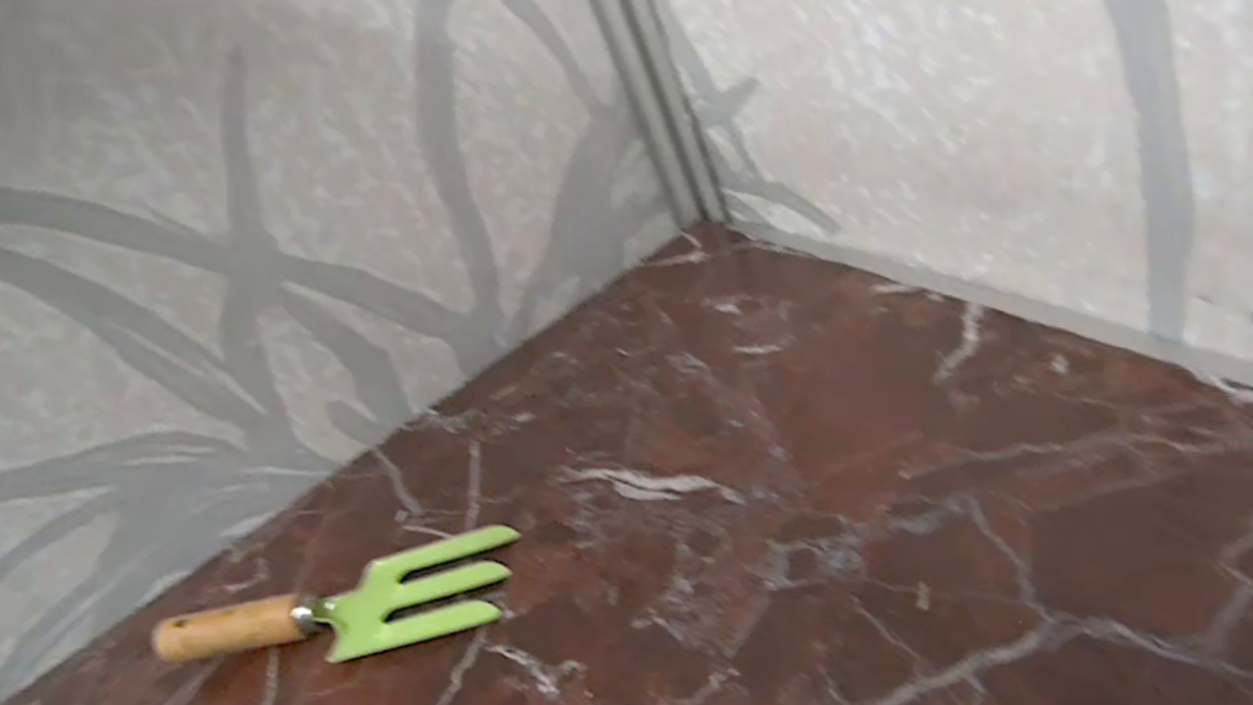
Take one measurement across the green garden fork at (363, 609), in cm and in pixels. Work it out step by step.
Actual size: about 17.8 cm
Edges: (186, 661), (506, 569)
Size in pixels = sqrt((506 - 186)^2 + (661 - 569)^2) = 333 px
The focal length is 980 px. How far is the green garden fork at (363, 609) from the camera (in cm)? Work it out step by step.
Depth = focal length * actual size / size in pixels = 980 * 17.8 / 333 = 52.4 cm
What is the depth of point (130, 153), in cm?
55.7
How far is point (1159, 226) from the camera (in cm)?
44.4
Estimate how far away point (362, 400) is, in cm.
67.3
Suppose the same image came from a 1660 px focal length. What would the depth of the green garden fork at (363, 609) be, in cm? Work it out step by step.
Depth = focal length * actual size / size in pixels = 1660 * 17.8 / 333 = 88.7 cm
